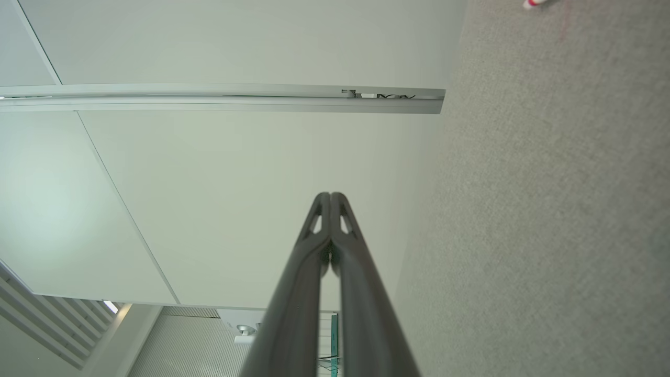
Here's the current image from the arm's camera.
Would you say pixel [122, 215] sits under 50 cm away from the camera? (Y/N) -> N.
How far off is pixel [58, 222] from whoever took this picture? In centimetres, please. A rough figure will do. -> Looks like 89 cm.
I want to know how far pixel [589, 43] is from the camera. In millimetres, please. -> Around 138 mm.
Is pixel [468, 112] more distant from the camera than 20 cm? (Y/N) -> Y.
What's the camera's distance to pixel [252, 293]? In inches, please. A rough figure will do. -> Its depth is about 46 in.
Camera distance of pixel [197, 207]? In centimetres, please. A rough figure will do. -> I'd say 87 cm.
